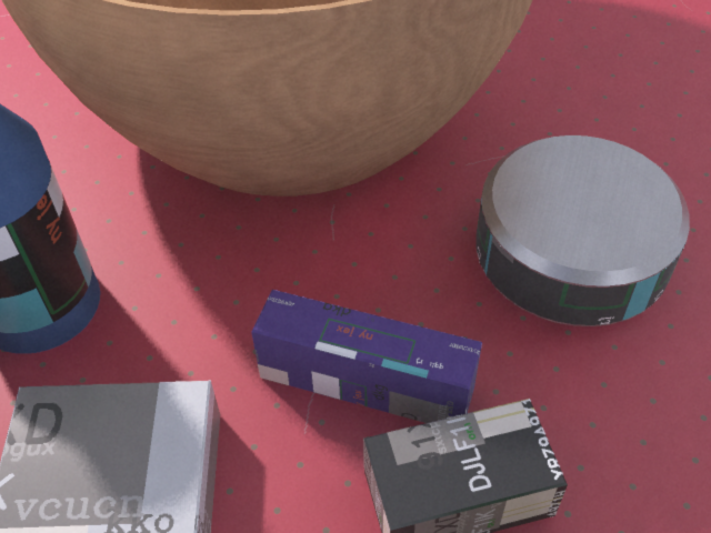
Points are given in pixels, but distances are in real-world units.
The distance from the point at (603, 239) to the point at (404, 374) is 100 millimeters.
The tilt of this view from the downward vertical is 39°.
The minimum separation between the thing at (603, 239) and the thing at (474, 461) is 52 millimeters.
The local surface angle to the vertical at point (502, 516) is 0°.
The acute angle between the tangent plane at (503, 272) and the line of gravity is 0°.
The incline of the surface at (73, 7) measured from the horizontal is 88°.
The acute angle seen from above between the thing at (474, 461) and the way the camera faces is 77°.
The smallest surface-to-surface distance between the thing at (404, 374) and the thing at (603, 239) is 42 millimeters.
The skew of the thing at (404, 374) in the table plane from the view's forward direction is 71°.
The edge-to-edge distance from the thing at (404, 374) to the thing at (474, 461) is 6 millimeters.
